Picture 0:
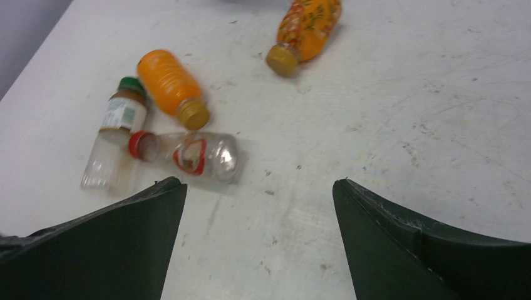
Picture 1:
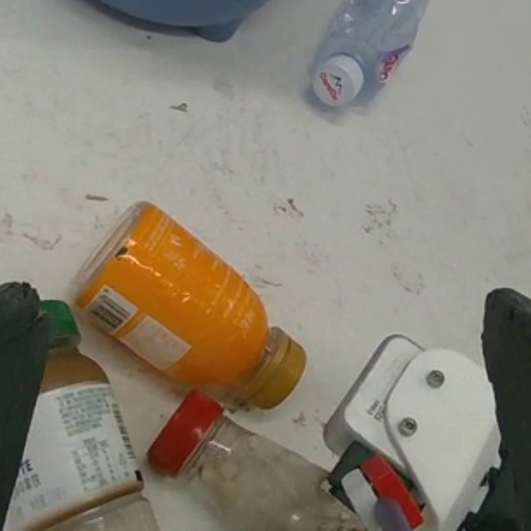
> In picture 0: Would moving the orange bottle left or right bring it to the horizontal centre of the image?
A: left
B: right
B
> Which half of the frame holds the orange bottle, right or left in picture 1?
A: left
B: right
A
